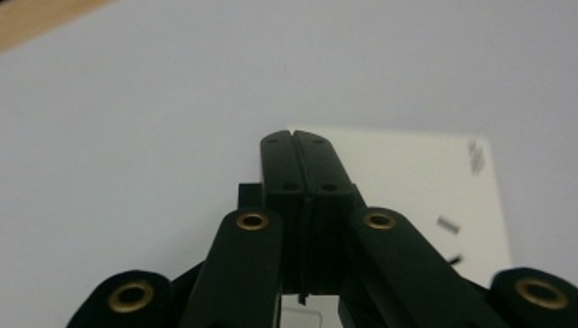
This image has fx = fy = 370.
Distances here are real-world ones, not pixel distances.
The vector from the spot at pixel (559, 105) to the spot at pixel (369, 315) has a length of 182 mm.
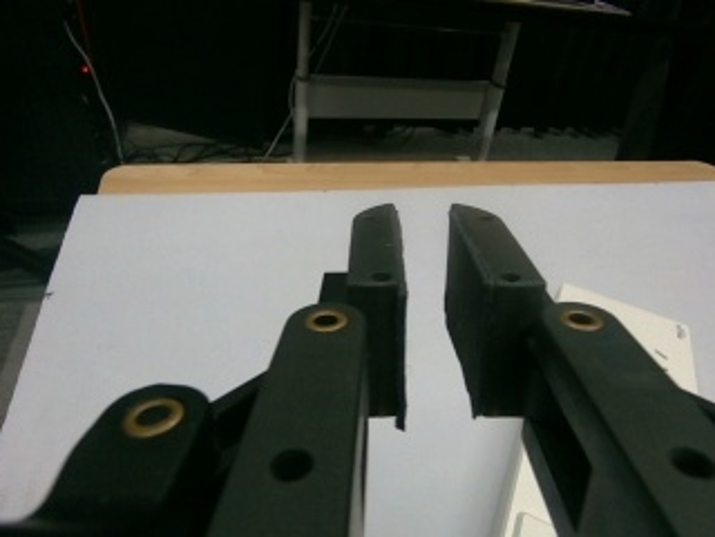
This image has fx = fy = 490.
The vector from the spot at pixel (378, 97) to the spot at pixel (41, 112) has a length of 1102 mm.
